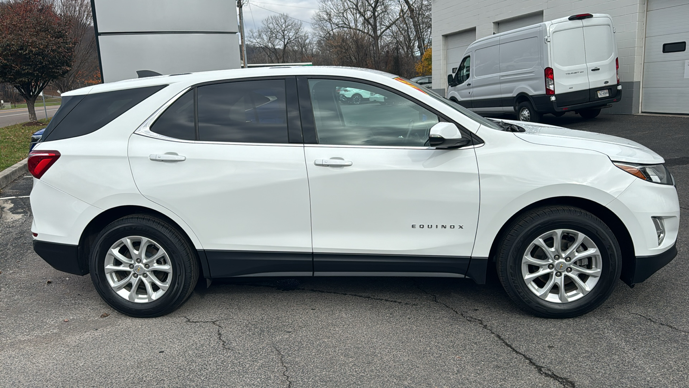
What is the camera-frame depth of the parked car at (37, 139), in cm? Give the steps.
Edge pixels: (45, 128), (29, 150)
Real span parallel to the image plane ≈ 30.1 cm
Span in pixels = √((45 - 29)² + (150 - 128)²) = 27 px
Focal length ≈ 530 px
Distance = focal length · real span / span in pixels = 530 · 30.1 / 27 = 590.9 cm
